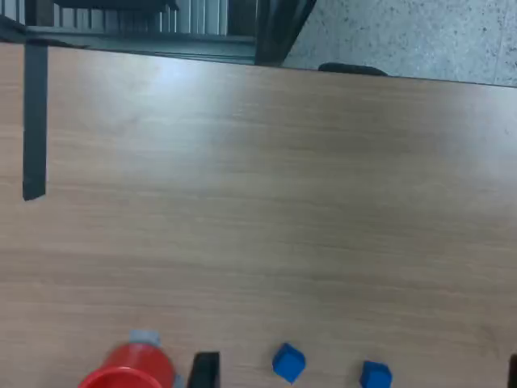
- Turn the picture a quarter turn clockwise: would the dark tape strip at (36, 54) be above or below the red cup?
= above
- Packing a shelf left to right in the order shown in the photo, does the red cup go in before or after the dark tape strip?
= after
